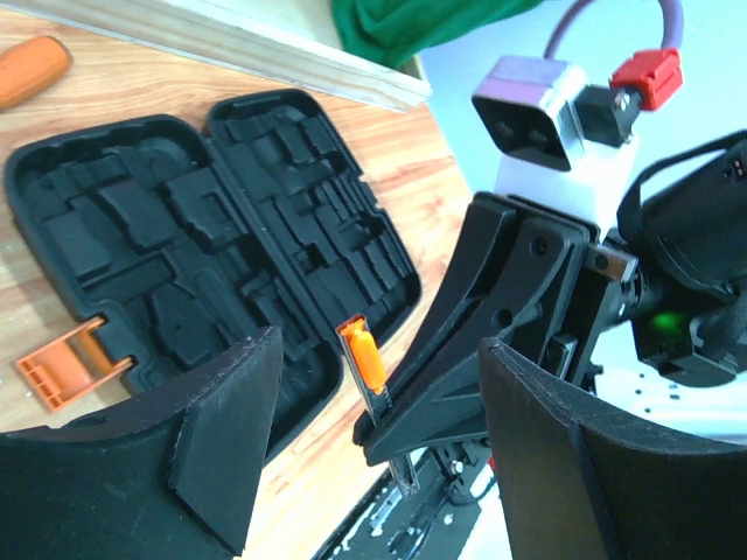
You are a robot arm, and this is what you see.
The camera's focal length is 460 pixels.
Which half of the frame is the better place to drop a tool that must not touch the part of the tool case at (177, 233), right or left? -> right
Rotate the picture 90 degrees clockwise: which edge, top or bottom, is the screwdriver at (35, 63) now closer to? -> top
